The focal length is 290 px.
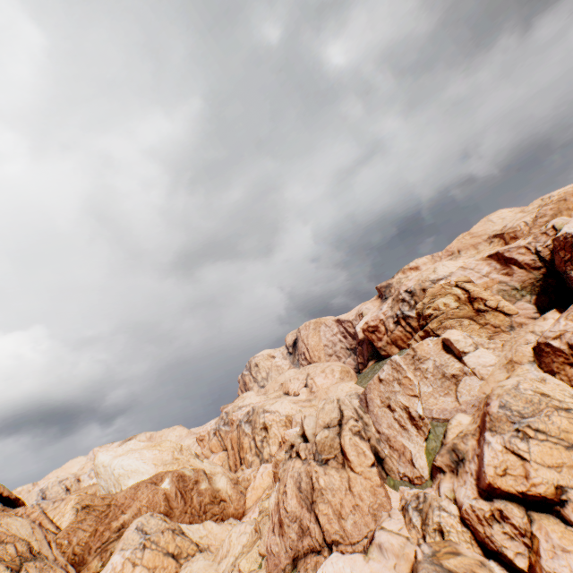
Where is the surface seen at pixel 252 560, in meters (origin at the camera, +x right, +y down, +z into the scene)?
(-3.01, 24.52, 25.69)

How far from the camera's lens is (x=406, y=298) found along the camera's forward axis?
250ft

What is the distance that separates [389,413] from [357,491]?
6.16 metres

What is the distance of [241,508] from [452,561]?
144ft

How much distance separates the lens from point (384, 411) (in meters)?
23.6

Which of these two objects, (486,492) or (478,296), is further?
(478,296)

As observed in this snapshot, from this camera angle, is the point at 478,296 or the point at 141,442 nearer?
the point at 478,296

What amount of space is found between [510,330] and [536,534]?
50.1 feet

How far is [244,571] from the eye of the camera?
25594mm

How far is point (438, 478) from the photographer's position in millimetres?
18609

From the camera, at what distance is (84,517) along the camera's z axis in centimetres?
3825

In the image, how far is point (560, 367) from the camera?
667 inches

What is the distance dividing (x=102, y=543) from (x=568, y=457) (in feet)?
156

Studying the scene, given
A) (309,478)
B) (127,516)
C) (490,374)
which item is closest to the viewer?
(490,374)

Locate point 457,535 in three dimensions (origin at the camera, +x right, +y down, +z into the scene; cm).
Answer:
(906, 1317, 1513)

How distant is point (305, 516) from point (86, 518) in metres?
34.7

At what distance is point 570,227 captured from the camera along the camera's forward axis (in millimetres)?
20094

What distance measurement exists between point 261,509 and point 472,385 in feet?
77.0

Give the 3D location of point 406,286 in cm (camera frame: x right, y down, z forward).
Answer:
(3264, 12, 7825)

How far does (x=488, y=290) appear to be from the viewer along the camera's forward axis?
26188 millimetres

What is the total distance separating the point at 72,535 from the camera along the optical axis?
3512 cm

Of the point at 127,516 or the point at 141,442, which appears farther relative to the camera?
the point at 141,442

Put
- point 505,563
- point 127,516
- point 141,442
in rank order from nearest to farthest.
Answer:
1. point 505,563
2. point 127,516
3. point 141,442
